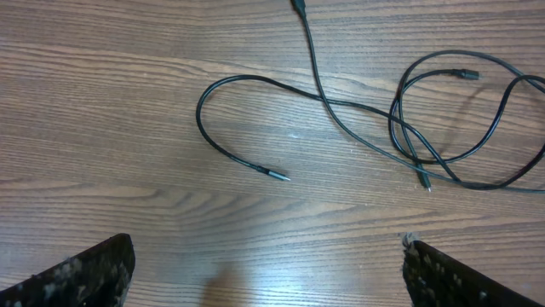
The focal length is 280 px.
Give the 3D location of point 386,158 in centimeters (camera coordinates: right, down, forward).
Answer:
(14.5, 0.5, 35.5)

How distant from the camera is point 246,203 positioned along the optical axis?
35.1cm

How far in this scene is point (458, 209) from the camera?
365 millimetres

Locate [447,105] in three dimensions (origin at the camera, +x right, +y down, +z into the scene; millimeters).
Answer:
(224, -62, 353)

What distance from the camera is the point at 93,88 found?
332 millimetres

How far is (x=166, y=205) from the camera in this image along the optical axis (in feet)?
1.139

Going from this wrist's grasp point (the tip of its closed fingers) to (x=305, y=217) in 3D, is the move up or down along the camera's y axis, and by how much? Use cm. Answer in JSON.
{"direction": "down", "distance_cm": 4.8}

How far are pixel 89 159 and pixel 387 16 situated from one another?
409 millimetres

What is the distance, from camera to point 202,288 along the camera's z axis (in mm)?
358

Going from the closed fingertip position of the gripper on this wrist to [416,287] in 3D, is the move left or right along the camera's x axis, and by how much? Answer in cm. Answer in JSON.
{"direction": "right", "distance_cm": 4.7}

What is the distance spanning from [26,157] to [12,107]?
62 millimetres

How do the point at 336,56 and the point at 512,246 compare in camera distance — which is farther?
the point at 512,246

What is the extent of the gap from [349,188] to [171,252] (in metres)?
0.242

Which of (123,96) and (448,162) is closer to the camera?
(123,96)

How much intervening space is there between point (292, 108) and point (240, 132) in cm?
7.1

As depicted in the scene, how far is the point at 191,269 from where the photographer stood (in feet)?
1.164

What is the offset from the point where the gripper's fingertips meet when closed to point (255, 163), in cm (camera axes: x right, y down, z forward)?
(-2.1, -2.2, 25.3)

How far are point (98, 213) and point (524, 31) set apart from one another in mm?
587

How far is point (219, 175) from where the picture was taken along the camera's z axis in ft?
1.139

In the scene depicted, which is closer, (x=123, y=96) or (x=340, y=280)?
(x=123, y=96)

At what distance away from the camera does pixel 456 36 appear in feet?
1.137

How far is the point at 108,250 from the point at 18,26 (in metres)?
0.393

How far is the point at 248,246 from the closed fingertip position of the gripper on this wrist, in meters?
0.276

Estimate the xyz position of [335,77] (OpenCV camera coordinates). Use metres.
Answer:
(0.077, -0.095, 0.344)

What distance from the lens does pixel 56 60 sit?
328mm
